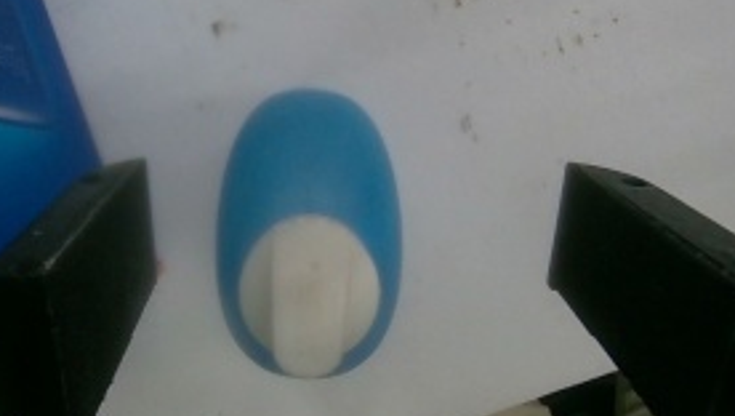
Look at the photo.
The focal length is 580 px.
Work out how far the spot at pixel 424,268 is from the camera's viewpoint. (in centimetres) -> 33.2 centimetres.
Is the spot at pixel 432,326 farther from the camera than the spot at pixel 579,390, or is it the other way around? -> The spot at pixel 579,390.
Work out how far the spot at pixel 635,81 is from the spot at pixel 51,150. (in centimetres) -> 30.2 centimetres.
Give me the depth of the spot at pixel 635,81. (in centimetres) -> 33.0 centimetres.
quick check: the spot at pixel 51,150 or the spot at pixel 597,92 closer to cam? -> The spot at pixel 51,150.
